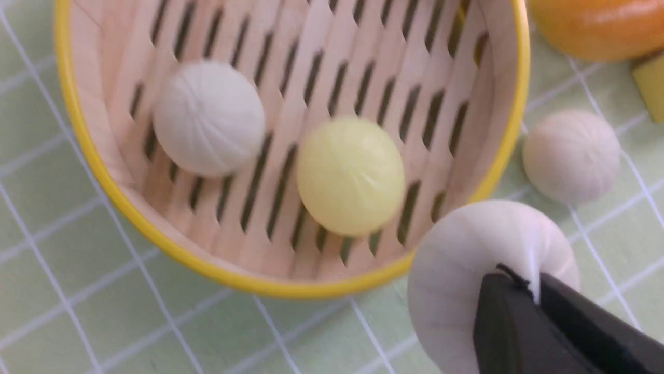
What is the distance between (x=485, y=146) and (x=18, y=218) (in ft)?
0.878

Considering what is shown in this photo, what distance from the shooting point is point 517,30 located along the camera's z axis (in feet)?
0.744

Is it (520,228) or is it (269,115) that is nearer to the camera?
(520,228)

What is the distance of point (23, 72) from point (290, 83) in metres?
0.160

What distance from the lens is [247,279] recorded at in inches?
8.38

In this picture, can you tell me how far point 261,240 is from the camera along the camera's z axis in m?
0.254

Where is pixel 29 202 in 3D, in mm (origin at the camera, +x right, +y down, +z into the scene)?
(-178, 5, 274)

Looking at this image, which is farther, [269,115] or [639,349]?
[269,115]

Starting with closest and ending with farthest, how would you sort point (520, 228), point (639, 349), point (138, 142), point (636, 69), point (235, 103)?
point (639, 349), point (520, 228), point (235, 103), point (138, 142), point (636, 69)

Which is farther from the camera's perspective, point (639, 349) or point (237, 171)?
point (237, 171)

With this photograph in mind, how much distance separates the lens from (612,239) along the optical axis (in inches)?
11.60

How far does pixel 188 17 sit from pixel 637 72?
271 millimetres

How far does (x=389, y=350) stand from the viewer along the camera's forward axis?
0.281 metres

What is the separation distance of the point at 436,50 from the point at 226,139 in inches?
4.91

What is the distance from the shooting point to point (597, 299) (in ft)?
0.953

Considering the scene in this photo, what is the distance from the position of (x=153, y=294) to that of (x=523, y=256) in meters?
0.230

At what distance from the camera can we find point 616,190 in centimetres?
29.8

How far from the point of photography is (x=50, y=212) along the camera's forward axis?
274 mm

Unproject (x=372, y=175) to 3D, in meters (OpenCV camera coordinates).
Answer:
(0.018, -0.008, 0.223)

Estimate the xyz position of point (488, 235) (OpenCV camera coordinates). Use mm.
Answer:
(36, 10, 111)

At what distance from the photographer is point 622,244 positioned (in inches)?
11.60

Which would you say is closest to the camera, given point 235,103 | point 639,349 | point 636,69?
point 639,349
